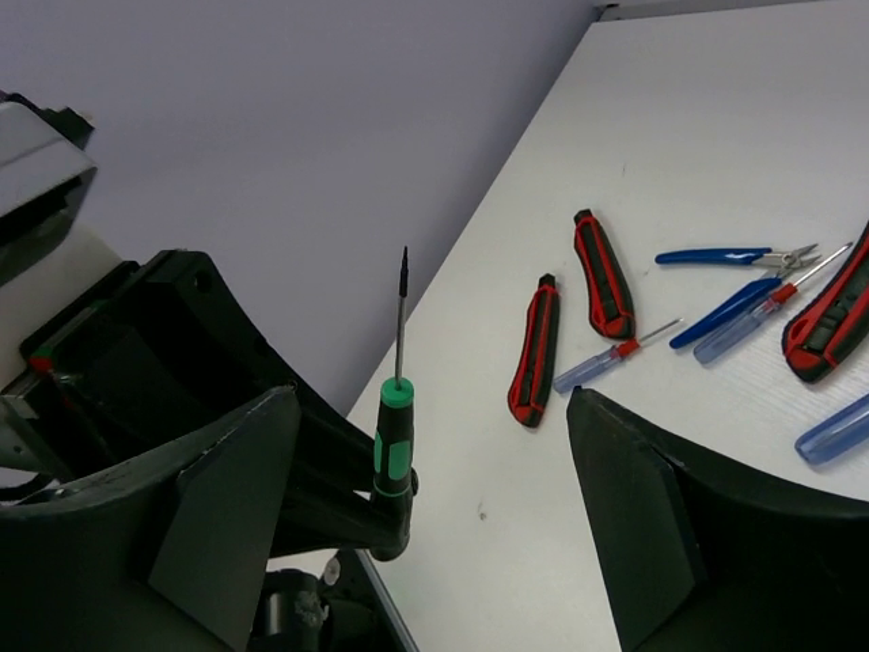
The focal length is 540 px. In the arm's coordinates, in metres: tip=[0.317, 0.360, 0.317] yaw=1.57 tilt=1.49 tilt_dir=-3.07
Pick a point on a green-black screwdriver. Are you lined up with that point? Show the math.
Green-black screwdriver: pixel (394, 442)
Spot straight below the gripper: (779, 559)
Offset right in the image ≈ -0.024 m
Offset up in the image ≈ -0.003 m
Image right, in the arm's axes = (cos(yaw), sin(yaw)) = (cos(1.57), sin(1.57)) = (0.001, 1.000)
Image up, in the arm's axes = (-sin(yaw), cos(yaw)) = (-1.000, 0.001)
Move = offset right · image right + offset up · image up = -0.024 · (0.001, 1.000) + (-0.003) · (-1.000, 0.001) = (0.003, -0.024) m
New position = tip + move = (0.317, 0.360) + (0.003, -0.024) = (0.320, 0.336) m
Length of the move = √(0.003² + (-0.024)²) = 0.024 m
Lined up (within 0.02 m)? 0.024 ≥ 0.02, so no
